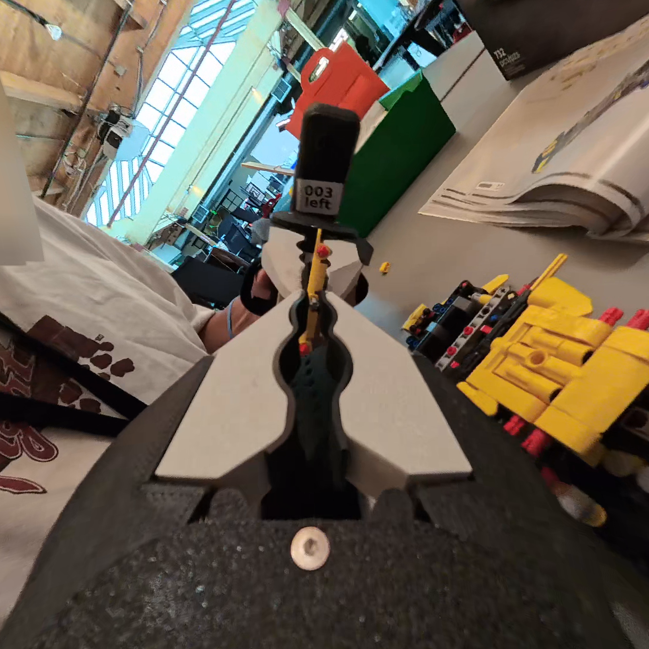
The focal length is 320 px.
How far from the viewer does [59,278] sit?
0.267 meters

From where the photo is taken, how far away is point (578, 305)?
4.66 inches

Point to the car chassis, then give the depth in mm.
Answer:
[554,375], 110 mm

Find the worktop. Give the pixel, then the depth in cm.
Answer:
(410,276), 35.9 cm

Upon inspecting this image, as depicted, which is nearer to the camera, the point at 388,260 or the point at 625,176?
the point at 625,176

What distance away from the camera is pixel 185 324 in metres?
0.366

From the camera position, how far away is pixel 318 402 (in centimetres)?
31.0

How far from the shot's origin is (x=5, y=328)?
219 mm

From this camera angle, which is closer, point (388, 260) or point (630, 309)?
point (630, 309)

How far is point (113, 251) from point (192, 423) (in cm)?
37.3

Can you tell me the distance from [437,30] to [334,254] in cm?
361.1

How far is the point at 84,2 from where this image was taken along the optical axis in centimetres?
338.9

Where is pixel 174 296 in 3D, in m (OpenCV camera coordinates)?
(-0.196, -0.037, 0.411)

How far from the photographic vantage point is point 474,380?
0.132 metres

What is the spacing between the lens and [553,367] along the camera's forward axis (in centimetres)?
11.0

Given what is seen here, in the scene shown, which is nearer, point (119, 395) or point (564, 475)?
point (564, 475)

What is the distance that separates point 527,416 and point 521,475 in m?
0.053

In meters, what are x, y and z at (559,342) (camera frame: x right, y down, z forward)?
(0.081, 0.006, 0.114)

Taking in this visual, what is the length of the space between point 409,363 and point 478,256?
23.3 centimetres
